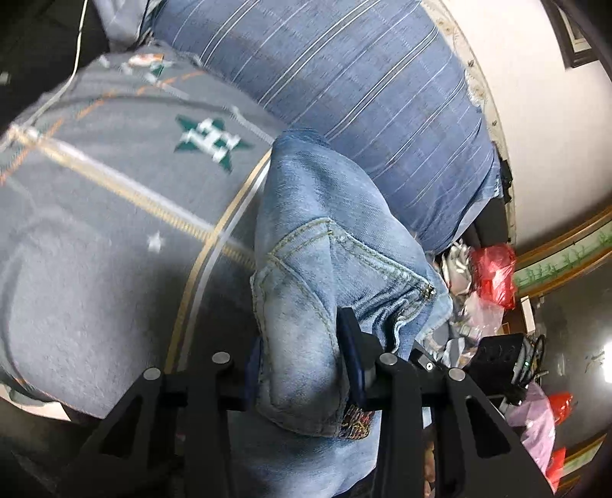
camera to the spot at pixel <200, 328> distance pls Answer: 15 centimeters
